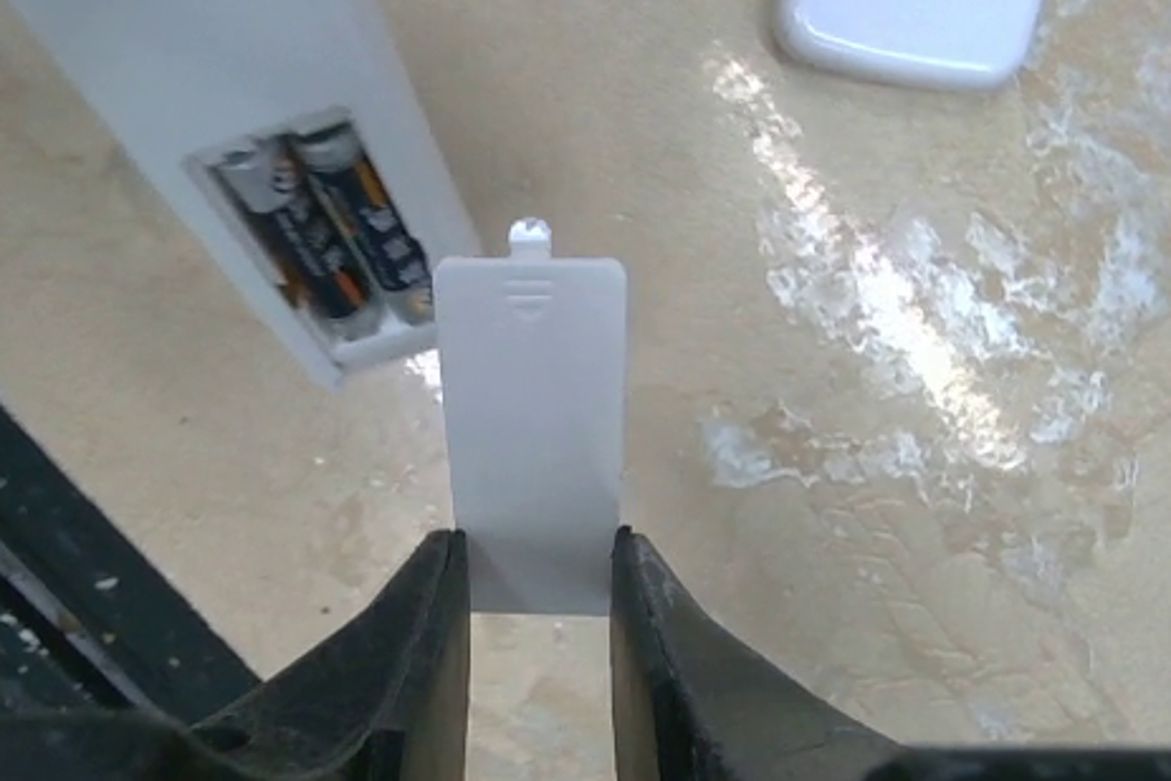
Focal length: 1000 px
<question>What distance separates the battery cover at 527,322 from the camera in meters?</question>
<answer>0.131 metres</answer>
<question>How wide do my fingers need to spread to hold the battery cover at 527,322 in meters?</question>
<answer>0.025 metres</answer>
